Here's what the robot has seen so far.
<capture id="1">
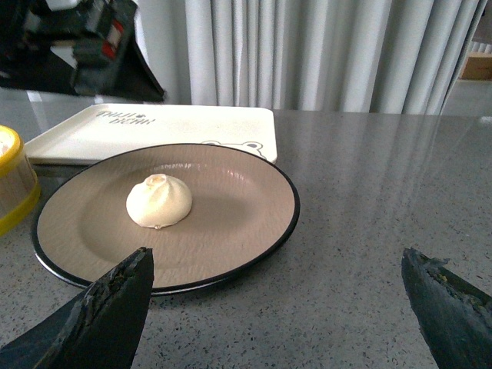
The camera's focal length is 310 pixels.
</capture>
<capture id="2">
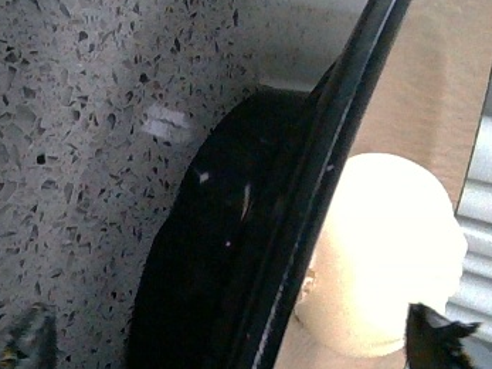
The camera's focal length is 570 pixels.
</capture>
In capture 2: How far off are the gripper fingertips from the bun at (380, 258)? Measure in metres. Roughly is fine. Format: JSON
{"answer_m": 0.06}

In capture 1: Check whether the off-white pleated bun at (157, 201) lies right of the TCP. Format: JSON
{"answer": false}

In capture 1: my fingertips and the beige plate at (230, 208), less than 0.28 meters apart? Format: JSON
{"answer": true}

